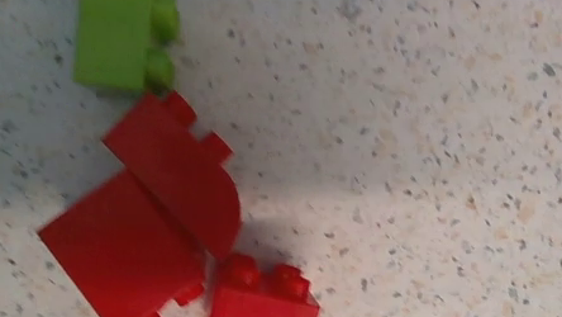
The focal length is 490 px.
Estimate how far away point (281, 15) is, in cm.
16.2
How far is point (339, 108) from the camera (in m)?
0.167
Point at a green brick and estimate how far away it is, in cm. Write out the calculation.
Location: (127, 15)
Edges: (78, 23), (178, 33)
Apparent size = sqrt((178 - 78)^2 + (33 - 23)^2) = 100 px
True size ≈ 2.9 cm
Distance from the camera = focal length * true size / apparent size = 490 * 2.9 / 100 = 14.2 cm
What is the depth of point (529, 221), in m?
0.175
